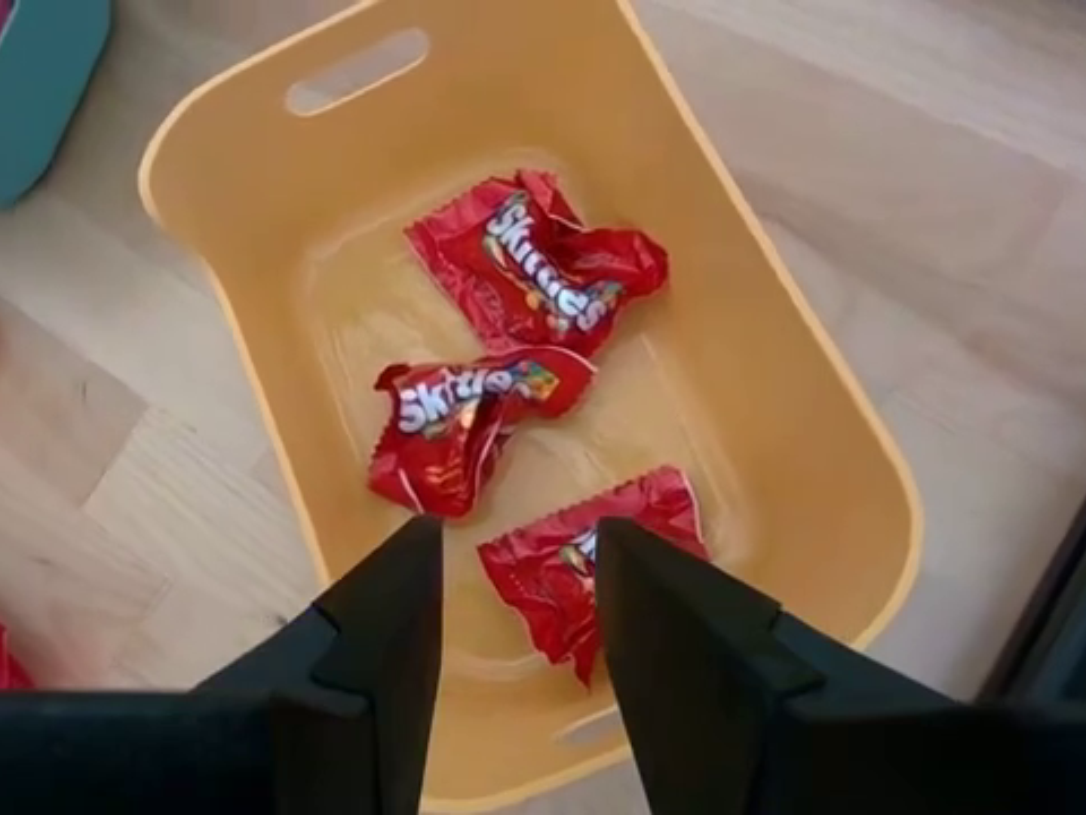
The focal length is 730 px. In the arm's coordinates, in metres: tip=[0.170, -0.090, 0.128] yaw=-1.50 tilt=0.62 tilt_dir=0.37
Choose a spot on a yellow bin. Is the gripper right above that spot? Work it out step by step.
Yellow bin: pixel (286, 191)
Where the gripper would land: (567, 559)
Offset right in the picture ≈ -0.090 m
Offset up in the picture ≈ 0.122 m
Picture right, in the arm's axes = (cos(yaw), sin(yaw)) = (cos(-1.50), sin(-1.50)) = (0.071, -0.997)
Picture up, in the arm's axes = (-sin(yaw), cos(yaw)) = (0.997, 0.071)
Move = offset right × picture right + offset up × picture up = -0.090 × (0.071, -0.997) + 0.122 × (0.997, 0.071) = (0.115, 0.098) m
Target = tip + move = (0.170, -0.090) + (0.115, 0.098) = (0.285, 0.008) m
Length of the move = √(0.115² + 0.098²) = 0.151 m
Lined up (within 0.02 m)? 0.151 ≥ 0.02, so no
